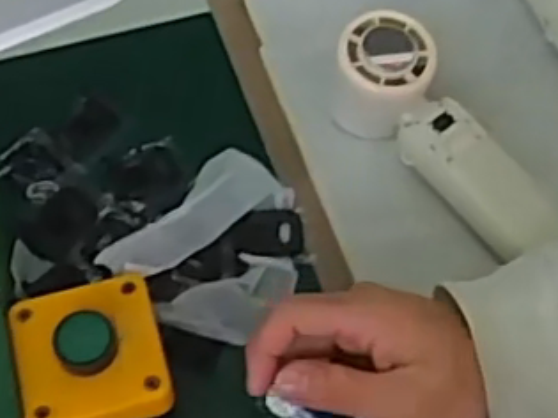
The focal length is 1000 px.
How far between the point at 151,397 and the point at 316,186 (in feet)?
0.547

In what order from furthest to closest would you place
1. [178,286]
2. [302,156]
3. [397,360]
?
[302,156] > [178,286] > [397,360]

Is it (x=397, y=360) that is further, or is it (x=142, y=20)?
(x=142, y=20)

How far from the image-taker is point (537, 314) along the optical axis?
46.1 centimetres

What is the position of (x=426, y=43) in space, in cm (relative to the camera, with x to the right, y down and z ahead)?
(8.0, -9.1, 54.8)

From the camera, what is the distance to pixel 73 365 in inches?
17.96

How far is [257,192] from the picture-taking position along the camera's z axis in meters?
0.538

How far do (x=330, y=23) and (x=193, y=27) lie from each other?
8.9cm

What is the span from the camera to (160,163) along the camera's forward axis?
580 mm

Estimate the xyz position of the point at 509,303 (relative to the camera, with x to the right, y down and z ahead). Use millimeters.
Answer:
(107, 44, 466)

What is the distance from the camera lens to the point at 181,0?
64.2cm

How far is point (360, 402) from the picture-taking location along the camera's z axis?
44.4 centimetres

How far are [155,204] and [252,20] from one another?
145 millimetres

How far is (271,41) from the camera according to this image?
616mm

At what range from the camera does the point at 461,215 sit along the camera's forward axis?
538 millimetres

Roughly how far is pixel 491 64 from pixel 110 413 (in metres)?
0.305

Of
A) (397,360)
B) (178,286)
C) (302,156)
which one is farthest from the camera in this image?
(302,156)

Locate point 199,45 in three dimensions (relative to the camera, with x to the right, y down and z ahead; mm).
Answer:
(-51, -104, 630)

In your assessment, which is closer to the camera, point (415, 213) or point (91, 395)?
point (91, 395)

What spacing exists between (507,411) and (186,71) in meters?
0.291

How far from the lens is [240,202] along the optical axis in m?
0.529

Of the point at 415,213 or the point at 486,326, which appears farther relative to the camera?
the point at 415,213

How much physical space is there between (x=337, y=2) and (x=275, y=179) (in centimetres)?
13.8
